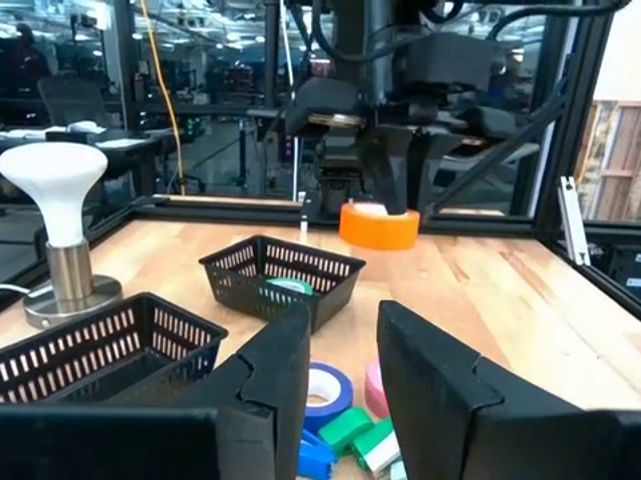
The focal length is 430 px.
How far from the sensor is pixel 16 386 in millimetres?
307

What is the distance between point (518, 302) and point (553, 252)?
234mm

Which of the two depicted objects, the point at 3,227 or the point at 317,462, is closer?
the point at 317,462

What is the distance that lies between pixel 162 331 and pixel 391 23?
1.057 feet

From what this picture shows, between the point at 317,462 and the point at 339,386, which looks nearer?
the point at 317,462

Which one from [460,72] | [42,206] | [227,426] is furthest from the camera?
[42,206]

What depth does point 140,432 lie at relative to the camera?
0.034m

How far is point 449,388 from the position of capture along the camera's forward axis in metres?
0.065

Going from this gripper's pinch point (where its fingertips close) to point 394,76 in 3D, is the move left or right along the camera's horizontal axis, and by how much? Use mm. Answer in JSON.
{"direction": "right", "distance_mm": 49}

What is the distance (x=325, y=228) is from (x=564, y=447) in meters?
0.740

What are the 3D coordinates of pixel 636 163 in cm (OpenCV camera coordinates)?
(253.8, -61.8, 356.9)

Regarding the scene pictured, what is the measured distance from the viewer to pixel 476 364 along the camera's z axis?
0.234 feet

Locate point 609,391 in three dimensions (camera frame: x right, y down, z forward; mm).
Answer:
(253, 133, 385)

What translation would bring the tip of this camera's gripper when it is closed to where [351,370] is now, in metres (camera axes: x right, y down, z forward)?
(0.023, 0.099, 0.286)

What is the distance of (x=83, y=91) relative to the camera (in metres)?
2.474

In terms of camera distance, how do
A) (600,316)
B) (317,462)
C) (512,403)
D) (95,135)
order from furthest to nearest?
1. (95,135)
2. (600,316)
3. (317,462)
4. (512,403)

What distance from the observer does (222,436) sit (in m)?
0.035

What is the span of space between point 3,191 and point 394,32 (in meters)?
4.070

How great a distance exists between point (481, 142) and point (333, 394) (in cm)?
24.7

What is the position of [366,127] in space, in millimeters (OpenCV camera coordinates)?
(36, -88, 341)

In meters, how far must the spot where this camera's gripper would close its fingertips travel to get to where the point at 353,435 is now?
0.220

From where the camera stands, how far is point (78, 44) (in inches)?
126.95

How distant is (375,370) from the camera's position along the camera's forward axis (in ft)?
1.204

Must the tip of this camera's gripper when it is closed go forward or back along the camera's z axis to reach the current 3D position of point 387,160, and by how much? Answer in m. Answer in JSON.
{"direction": "forward", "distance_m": 0.226}

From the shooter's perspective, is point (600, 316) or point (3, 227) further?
point (3, 227)

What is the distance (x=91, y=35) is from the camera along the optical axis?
3220 millimetres

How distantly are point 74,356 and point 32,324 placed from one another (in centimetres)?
13.2
